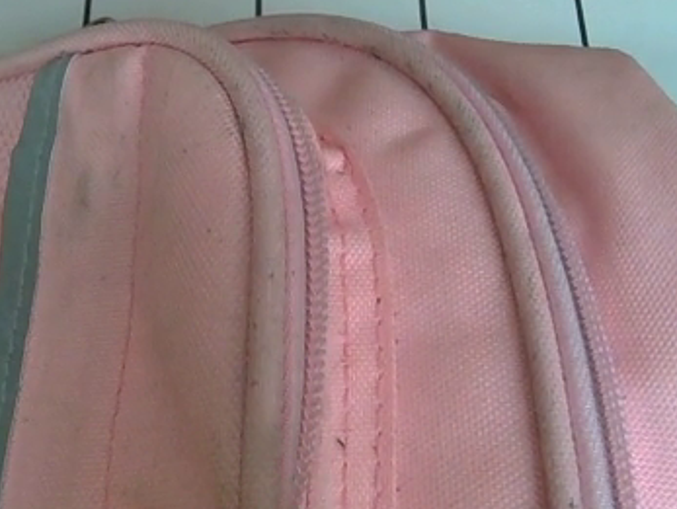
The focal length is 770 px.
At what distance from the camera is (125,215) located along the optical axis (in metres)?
0.128

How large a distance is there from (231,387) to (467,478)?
0.153 ft

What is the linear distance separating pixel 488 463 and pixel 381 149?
6.0 cm

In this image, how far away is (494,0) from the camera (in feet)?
1.637

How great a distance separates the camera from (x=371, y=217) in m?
0.142

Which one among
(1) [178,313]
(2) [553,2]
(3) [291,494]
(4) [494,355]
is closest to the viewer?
(3) [291,494]

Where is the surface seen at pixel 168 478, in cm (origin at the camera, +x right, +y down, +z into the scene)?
(-2.5, 3.3, 10.9)

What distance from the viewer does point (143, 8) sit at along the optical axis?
0.449 m

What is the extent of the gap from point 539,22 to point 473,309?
400mm

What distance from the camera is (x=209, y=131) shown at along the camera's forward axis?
4.71 inches

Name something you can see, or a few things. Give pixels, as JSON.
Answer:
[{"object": "bag", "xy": [147, 322]}]

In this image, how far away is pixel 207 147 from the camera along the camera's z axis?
119 mm

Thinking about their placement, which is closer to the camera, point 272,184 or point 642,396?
point 272,184

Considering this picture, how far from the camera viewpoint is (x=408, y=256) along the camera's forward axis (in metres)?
0.142

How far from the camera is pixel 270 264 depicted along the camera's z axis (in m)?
0.108

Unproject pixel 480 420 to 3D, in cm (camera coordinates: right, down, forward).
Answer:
(2.4, 2.8, 13.2)

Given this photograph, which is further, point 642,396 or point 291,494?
point 642,396

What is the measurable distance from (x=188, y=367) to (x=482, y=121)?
0.076 meters
